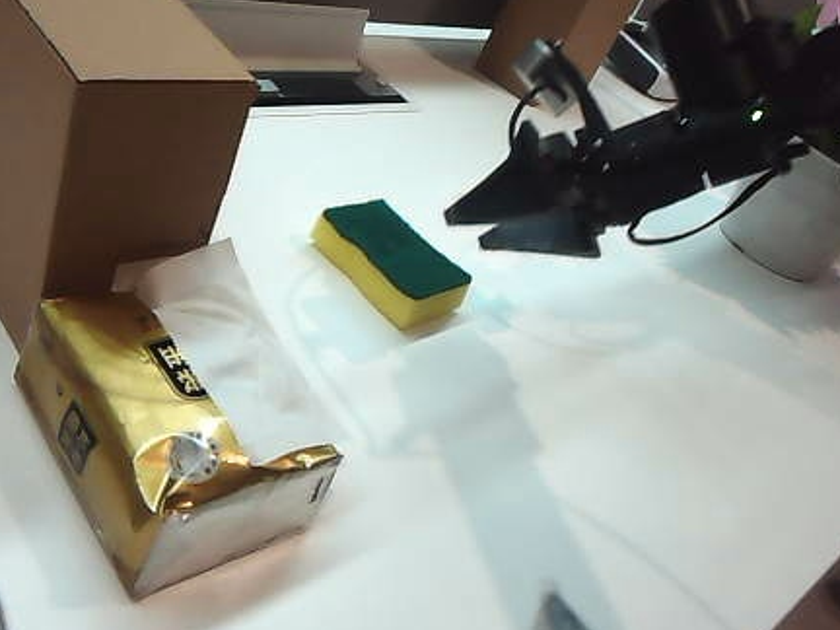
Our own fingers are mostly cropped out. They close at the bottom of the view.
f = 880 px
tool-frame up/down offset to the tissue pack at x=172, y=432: 16.6 cm down
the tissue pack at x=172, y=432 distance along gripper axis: 23.4 cm
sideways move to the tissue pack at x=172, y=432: 7.1 cm to the left
